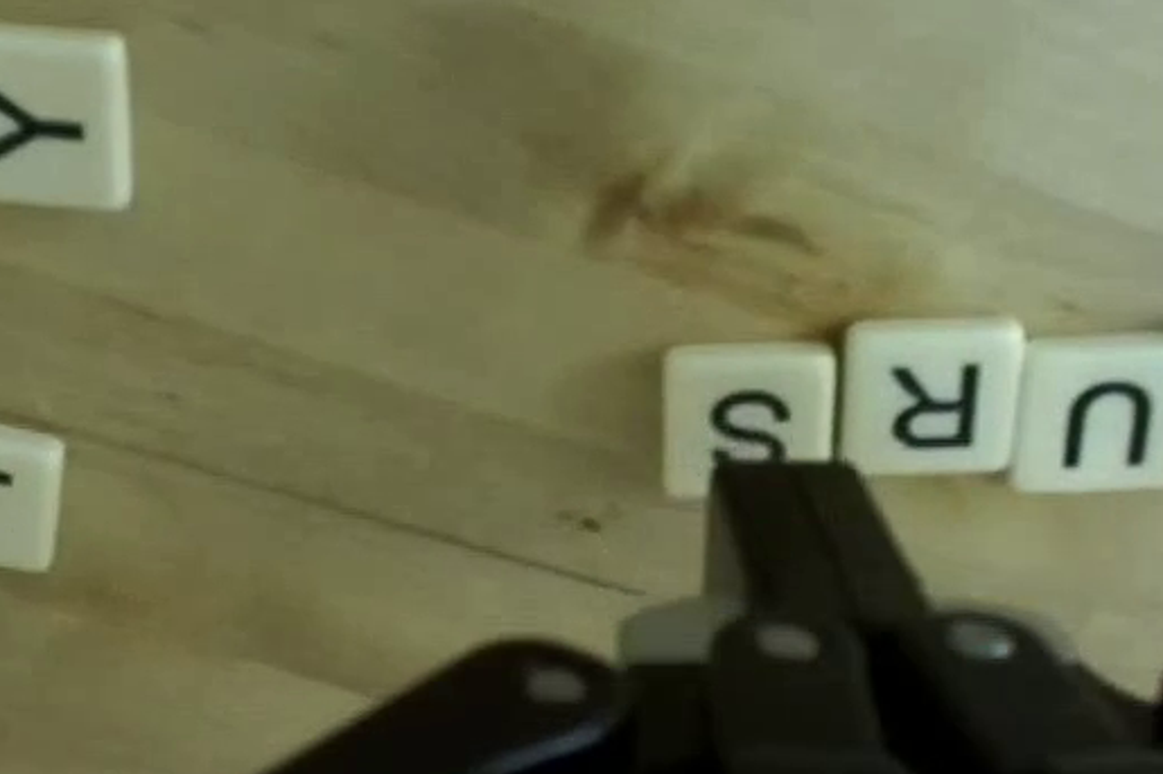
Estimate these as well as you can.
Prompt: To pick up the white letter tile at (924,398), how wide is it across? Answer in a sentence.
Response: I'd put it at 18 mm.

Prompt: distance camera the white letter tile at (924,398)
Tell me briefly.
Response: About 179 mm from the camera.

